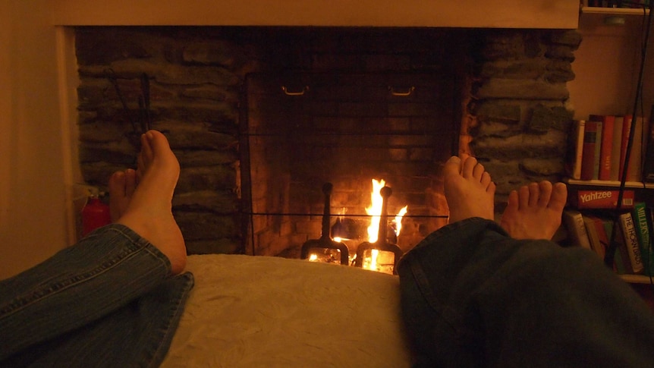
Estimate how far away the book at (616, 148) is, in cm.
151.8
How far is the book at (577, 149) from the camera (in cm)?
150.7
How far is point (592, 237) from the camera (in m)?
1.537
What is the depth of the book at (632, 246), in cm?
153.3
